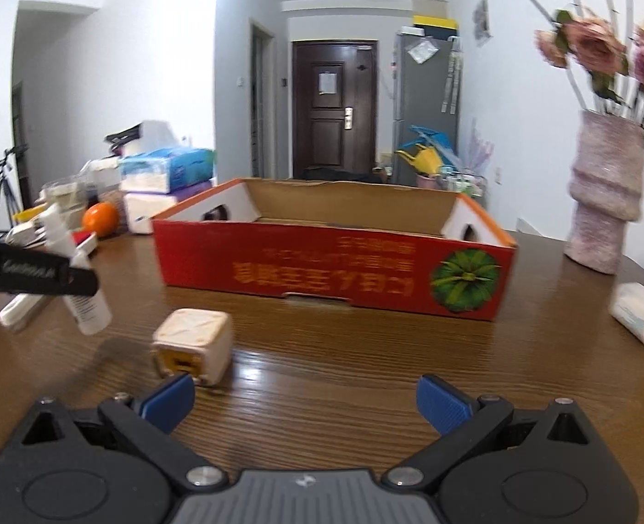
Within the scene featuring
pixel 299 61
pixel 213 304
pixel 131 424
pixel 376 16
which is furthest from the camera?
pixel 299 61

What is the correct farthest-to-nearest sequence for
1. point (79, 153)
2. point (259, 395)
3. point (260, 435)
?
point (79, 153) > point (259, 395) > point (260, 435)

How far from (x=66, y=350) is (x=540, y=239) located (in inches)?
27.12

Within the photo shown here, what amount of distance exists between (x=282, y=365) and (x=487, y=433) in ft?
0.570

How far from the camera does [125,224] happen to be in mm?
534

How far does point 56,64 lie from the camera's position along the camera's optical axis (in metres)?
2.447

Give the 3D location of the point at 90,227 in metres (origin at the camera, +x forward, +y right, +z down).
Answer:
(0.461, -0.372, -0.065)

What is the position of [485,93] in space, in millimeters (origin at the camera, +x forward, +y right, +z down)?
(1837, 1055, -1112)

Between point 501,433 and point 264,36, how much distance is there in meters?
4.378

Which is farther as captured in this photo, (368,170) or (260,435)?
(368,170)

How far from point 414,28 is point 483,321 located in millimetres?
3068

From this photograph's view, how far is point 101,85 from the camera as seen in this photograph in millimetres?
2509

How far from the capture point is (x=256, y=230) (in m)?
0.281

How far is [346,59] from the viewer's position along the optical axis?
4097mm

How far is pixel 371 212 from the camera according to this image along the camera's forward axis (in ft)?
1.601

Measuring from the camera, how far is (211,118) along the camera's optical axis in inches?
100.40

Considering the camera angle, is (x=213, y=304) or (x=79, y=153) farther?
(x=79, y=153)

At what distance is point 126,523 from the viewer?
0.034 metres

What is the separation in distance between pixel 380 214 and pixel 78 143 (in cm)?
371.9

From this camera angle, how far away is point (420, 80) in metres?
2.585

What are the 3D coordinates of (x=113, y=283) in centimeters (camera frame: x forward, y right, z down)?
(33.2, -23.4, 1.9)

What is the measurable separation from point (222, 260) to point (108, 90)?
341.1 centimetres

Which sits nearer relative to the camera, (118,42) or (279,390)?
(279,390)
